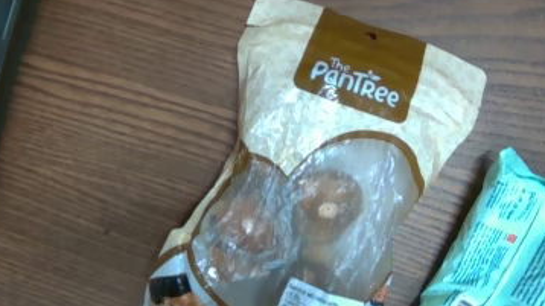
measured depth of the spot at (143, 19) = 12.8 in
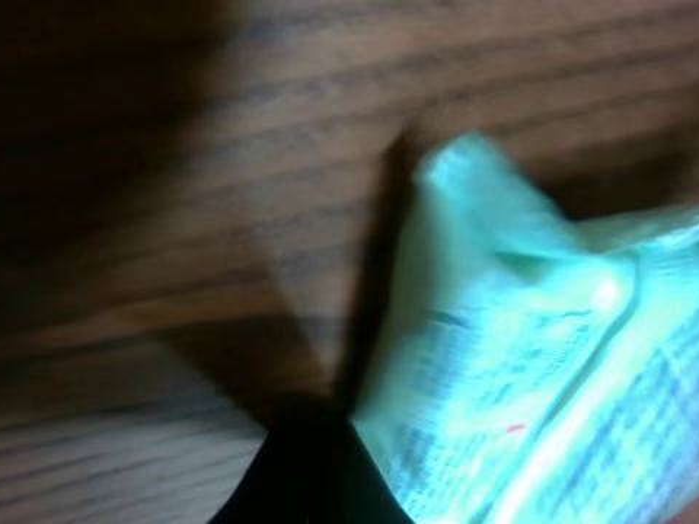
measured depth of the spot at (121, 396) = 2.9 in
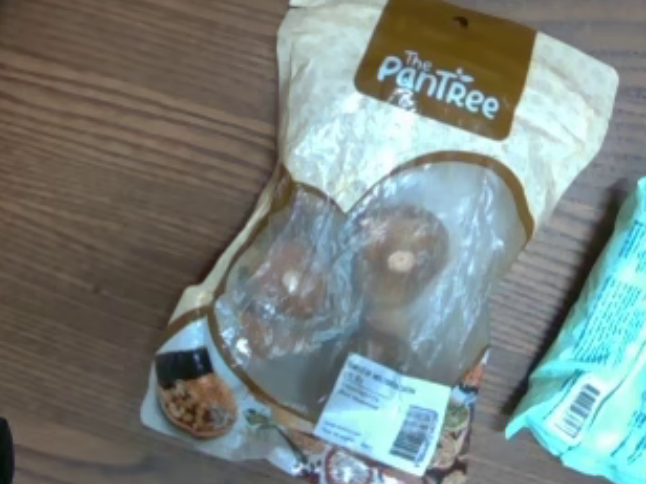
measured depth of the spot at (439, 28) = 11.7 in
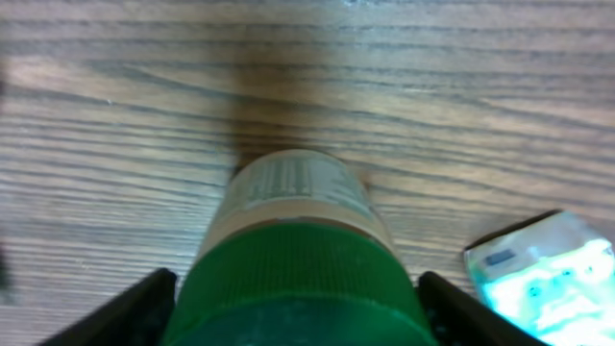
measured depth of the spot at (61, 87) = 4.8 in
